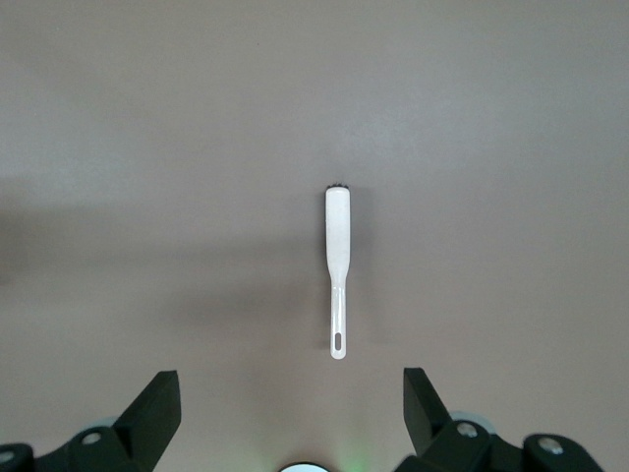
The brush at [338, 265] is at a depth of 622 mm.
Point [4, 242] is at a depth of 703 mm.
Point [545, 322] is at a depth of 665 mm.
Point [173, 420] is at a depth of 150 mm.
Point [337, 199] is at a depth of 603 mm.
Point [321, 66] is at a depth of 617 mm.
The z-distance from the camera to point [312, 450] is 736 mm.
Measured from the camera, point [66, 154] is 668 mm away.
